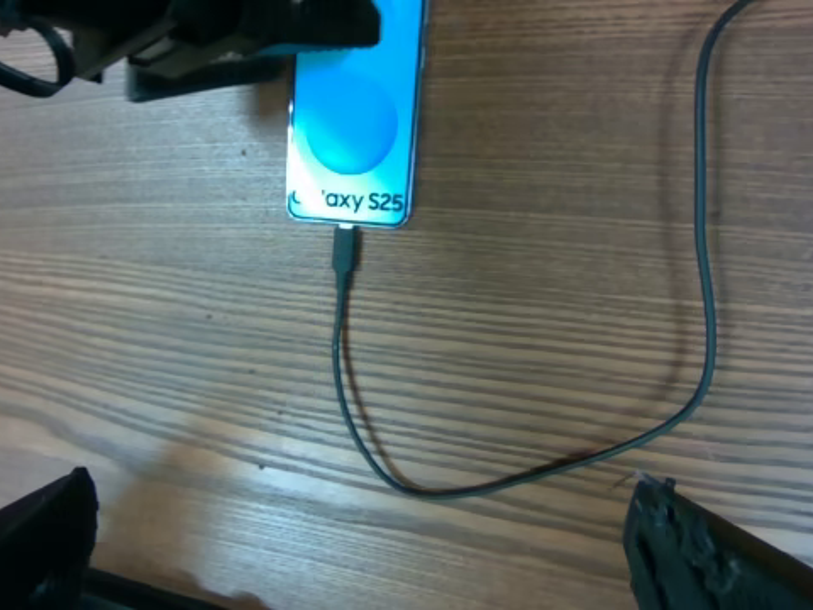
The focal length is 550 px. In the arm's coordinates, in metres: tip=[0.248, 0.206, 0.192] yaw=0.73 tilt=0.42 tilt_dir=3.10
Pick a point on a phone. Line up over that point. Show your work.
Phone: pixel (354, 119)
Going straight down, the gripper lands at: (483, 320)
Offset right in the picture ≈ -0.068 m
Offset up in the picture ≈ 0.104 m
Picture right, in the arm's axes = (cos(yaw), sin(yaw)) = (cos(0.73), sin(0.73)) = (0.745, 0.667)
Picture up, in the arm's axes = (-sin(yaw), cos(yaw)) = (-0.667, 0.745)
Move = offset right × picture right + offset up × picture up = -0.068 × (0.745, 0.667) + 0.104 × (-0.667, 0.745) = (-0.120, 0.032) m
Goal = tip + move = (0.248, 0.206) + (-0.120, 0.032) = (0.128, 0.238) m
Length of the move = √((-0.120)² + 0.032²) = 0.124 m
Already lined up (within 0.02 m)? 0.124 ≥ 0.02, so no
